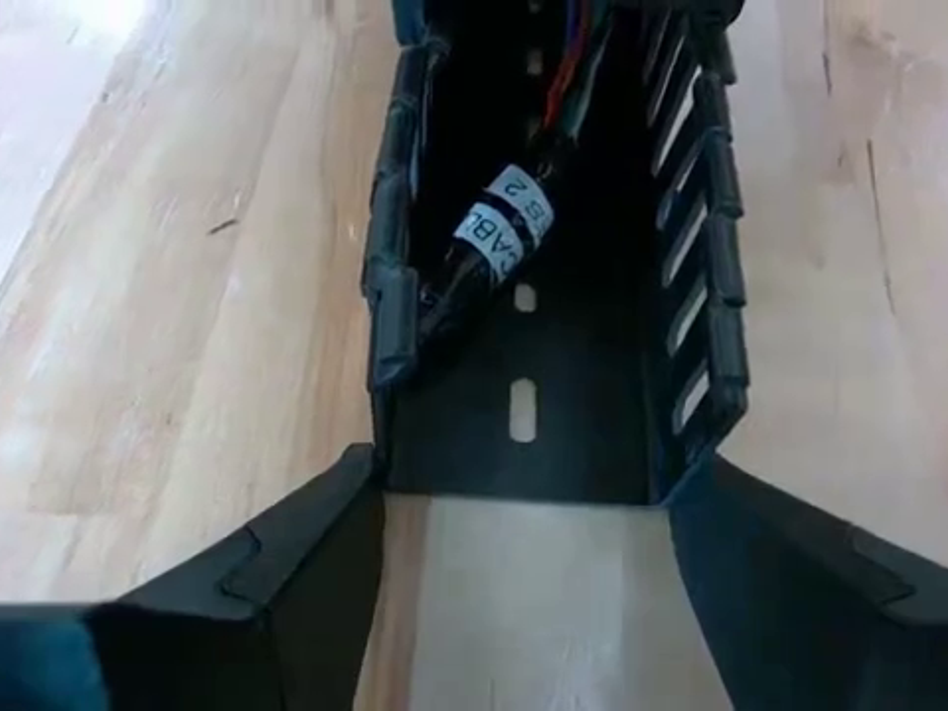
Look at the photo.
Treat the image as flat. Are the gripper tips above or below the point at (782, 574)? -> above
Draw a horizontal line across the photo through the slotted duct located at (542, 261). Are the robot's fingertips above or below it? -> below
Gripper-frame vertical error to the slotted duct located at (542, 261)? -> up: 30 mm
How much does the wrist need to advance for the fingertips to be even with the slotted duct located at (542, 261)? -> 30 mm
